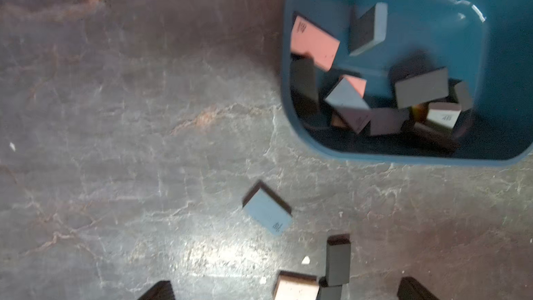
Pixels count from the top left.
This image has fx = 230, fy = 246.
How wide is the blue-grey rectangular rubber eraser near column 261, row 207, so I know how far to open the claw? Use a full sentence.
The blue-grey rectangular rubber eraser near column 261, row 207 is roughly 2.5 cm across.
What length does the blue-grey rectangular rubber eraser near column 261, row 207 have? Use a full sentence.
Taking its longest dimension, the blue-grey rectangular rubber eraser near column 261, row 207 measures about 4.5 cm.
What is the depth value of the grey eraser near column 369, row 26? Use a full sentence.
From the lens, the grey eraser near column 369, row 26 is about 18.4 cm away.
